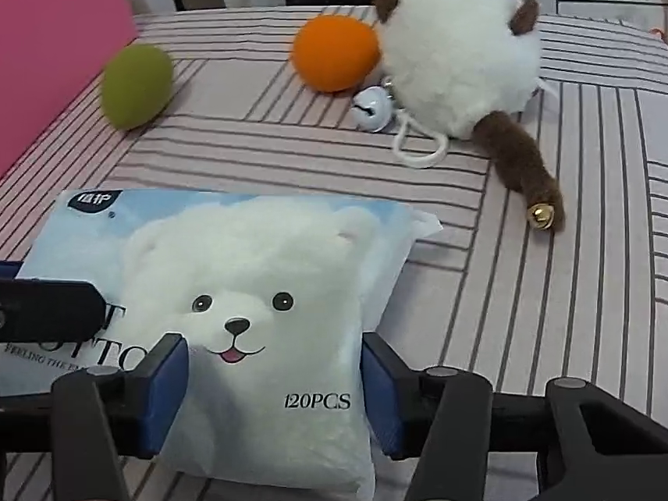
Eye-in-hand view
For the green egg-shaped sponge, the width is four centimetres.
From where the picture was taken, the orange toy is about twenty-seven centimetres away.
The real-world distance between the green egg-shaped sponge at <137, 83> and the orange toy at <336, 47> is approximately ten centimetres.
